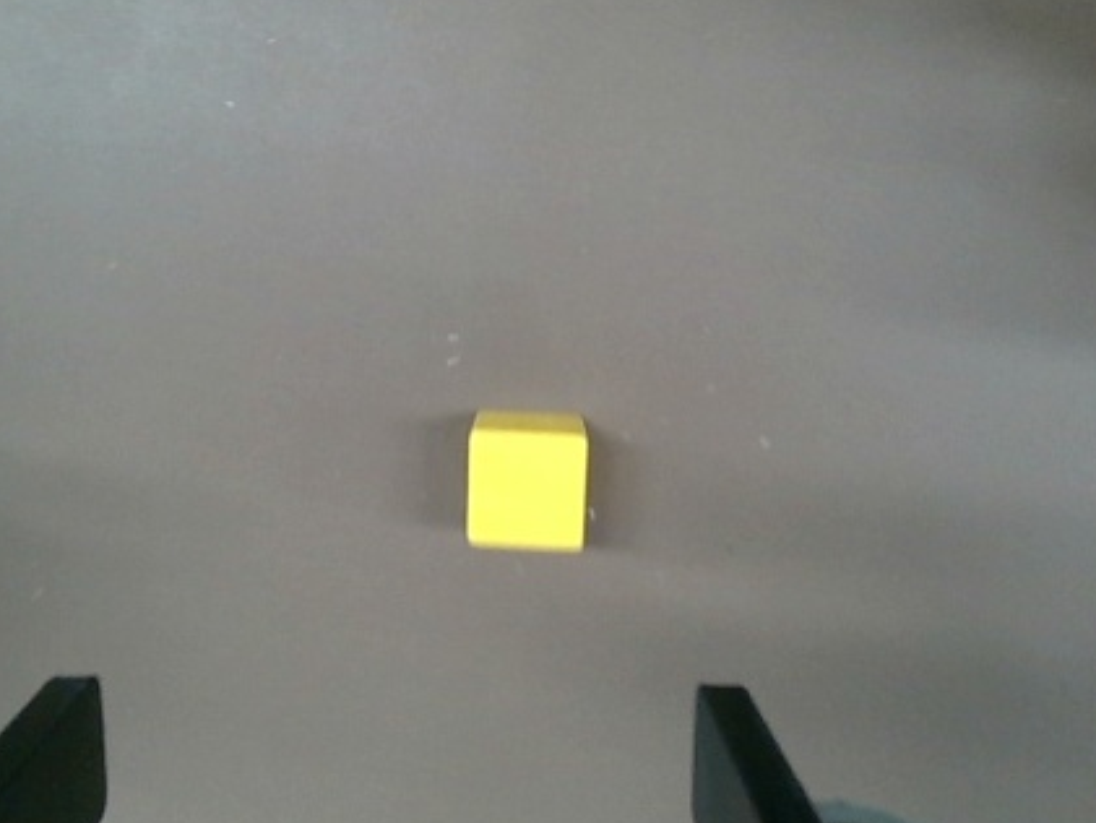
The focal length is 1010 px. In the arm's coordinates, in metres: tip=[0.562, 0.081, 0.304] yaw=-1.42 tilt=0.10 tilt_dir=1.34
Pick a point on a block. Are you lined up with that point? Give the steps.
Block: pixel (529, 457)
Where the gripper would land: (504, 436)
Error right in the picture ≈ 0.010 m
Error up in the picture ≈ -0.010 m
Picture right, in the arm's axes = (cos(yaw), sin(yaw)) = (cos(-1.42), sin(-1.42)) = (0.150, -0.989)
Picture up, in the arm's axes = (-sin(yaw), cos(yaw)) = (0.989, 0.150)
Move = error right * picture right + error up * picture up = 0.010 * (0.150, -0.989) + (-0.010) * (0.989, 0.150) = (-0.008, -0.011) m
New position = tip + move = (0.562, 0.081) + (-0.008, -0.011) = (0.554, 0.070) m
Distance to move = sqrt((-0.008)^2 + (-0.011)^2) = 0.014 m
Lined up (within 0.02 m)? 0.014 < 0.02, so yes
